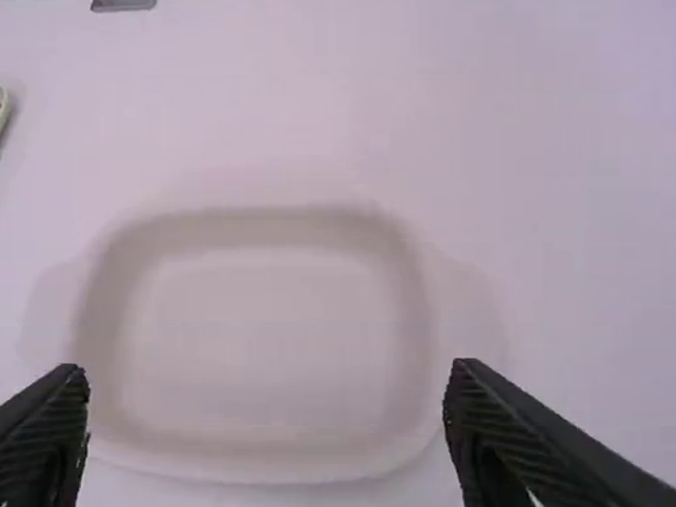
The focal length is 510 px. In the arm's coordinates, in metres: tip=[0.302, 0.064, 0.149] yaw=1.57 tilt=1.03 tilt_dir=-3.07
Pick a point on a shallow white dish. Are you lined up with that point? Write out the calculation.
Shallow white dish: pixel (257, 346)
Going straight down, the gripper lands at: (317, 471)
Gap right in the picture ≈ -0.032 m
Gap up in the picture ≈ 0.066 m
Picture right, in the arm's axes = (cos(yaw), sin(yaw)) = (cos(1.57), sin(1.57)) = (0.001, 1.000)
Picture up, in the arm's axes = (-sin(yaw), cos(yaw)) = (-1.000, 0.001)
Move = gap right · picture right + gap up · picture up = -0.032 · (0.001, 1.000) + 0.066 · (-1.000, 0.001) = (-0.066, -0.032) m
New position = tip + move = (0.302, 0.064) + (-0.066, -0.032) = (0.236, 0.032) m
Distance to move = √((-0.066)² + (-0.032)²) = 0.073 m
Lined up (within 0.02 m)? 0.073 ≥ 0.02, so no
